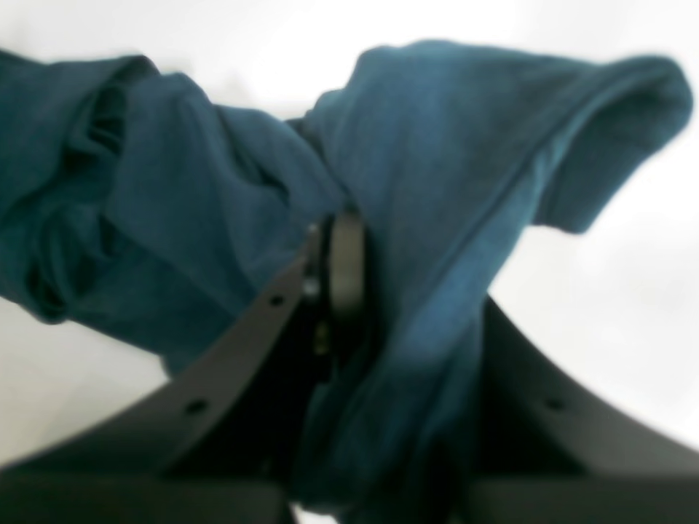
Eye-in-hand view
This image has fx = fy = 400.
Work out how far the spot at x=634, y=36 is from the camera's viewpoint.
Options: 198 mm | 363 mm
198 mm

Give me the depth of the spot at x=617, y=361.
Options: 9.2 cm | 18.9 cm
18.9 cm

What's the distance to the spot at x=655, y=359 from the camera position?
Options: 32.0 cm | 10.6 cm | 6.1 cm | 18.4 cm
18.4 cm

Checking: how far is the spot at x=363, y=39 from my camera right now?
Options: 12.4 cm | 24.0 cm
24.0 cm

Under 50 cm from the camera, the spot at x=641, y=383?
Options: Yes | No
Yes

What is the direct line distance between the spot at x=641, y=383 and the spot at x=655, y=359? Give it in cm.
1.3 cm

